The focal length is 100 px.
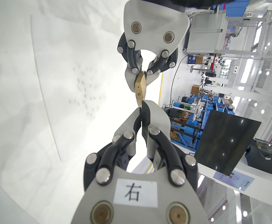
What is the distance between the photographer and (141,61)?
0.16m

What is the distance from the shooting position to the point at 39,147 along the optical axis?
192mm

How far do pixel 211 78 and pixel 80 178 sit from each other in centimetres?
745.4

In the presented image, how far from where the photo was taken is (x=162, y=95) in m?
2.46

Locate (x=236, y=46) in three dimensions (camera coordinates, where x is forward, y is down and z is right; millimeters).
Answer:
(2306, -1504, 2462)

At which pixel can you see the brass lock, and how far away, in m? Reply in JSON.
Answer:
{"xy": [140, 86], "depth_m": 0.152}

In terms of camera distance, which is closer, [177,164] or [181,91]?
[177,164]

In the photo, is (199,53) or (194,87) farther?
(194,87)

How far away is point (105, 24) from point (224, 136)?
2549 millimetres

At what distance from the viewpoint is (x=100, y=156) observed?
77mm

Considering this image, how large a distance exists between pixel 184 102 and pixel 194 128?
62.21 inches

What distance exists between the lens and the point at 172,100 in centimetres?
317.2

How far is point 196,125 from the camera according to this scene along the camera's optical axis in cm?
281.5

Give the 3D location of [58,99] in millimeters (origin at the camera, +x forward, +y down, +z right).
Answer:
(196, -15, -160)

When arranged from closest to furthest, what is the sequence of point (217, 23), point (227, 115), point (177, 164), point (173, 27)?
point (177, 164) < point (173, 27) < point (227, 115) < point (217, 23)

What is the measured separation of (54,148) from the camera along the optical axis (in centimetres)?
21.5

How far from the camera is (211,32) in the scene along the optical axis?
7.557ft

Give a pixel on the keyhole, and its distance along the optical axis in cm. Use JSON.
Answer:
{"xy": [139, 95], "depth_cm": 16.5}

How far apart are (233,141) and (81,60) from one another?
264.2 centimetres
